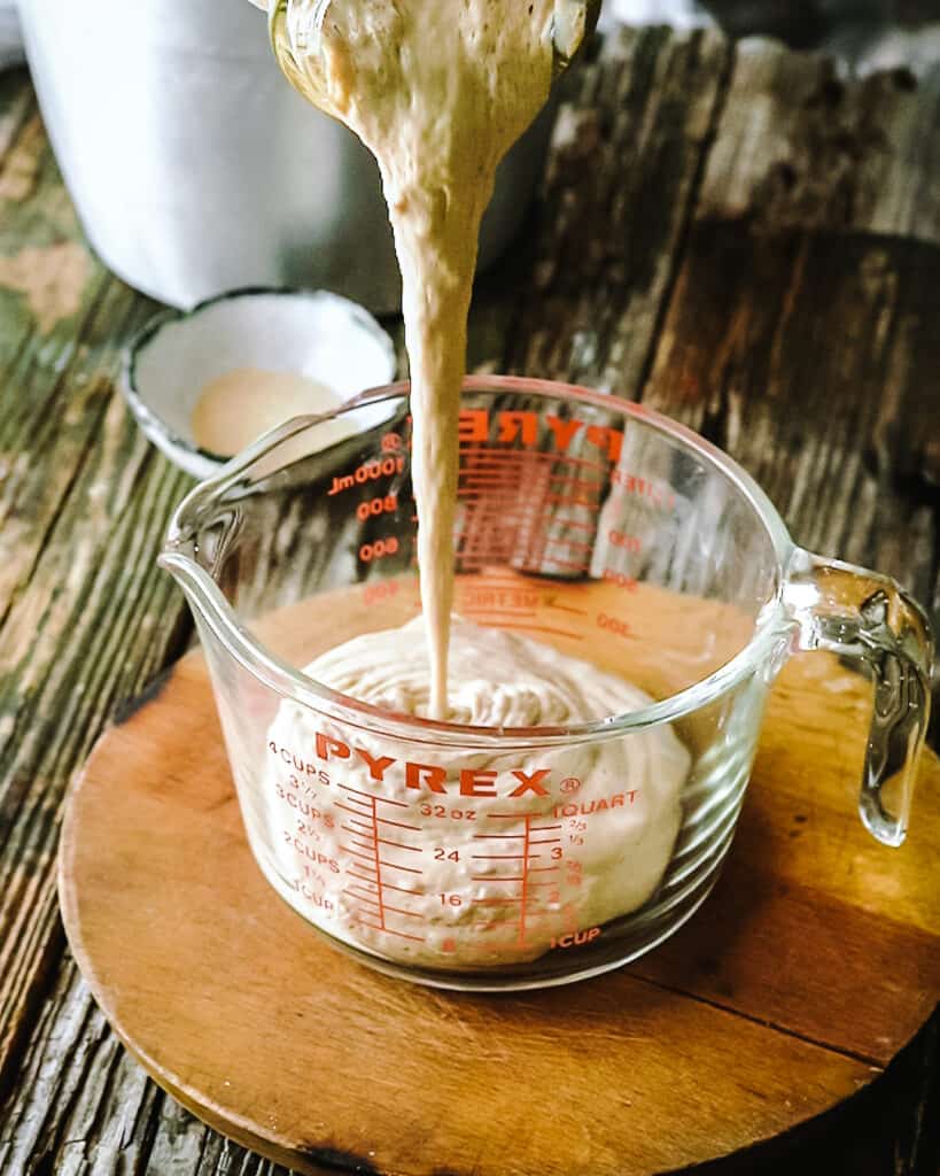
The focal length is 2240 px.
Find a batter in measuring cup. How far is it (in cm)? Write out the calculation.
Location: (467, 809)
Edges: (263, 804), (680, 804)
Size in the image = 680 - 263 = 417 px
Physical size ≈ 10.5 cm
Depth = focal length * physical size / size in the image = 2240 * 10.5 / 417 = 56.4 cm
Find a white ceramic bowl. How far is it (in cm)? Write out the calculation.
Location: (246, 343)
Edges: (124, 391), (378, 325)
Size in the image = sqrt((378 - 124)^2 + (391 - 325)^2) = 262 px
Physical size ≈ 9.3 cm
Depth = focal length * physical size / size in the image = 2240 * 9.3 / 262 = 79.5 cm
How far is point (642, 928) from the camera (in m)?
0.582
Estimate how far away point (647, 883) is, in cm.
57.6
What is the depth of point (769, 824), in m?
0.620
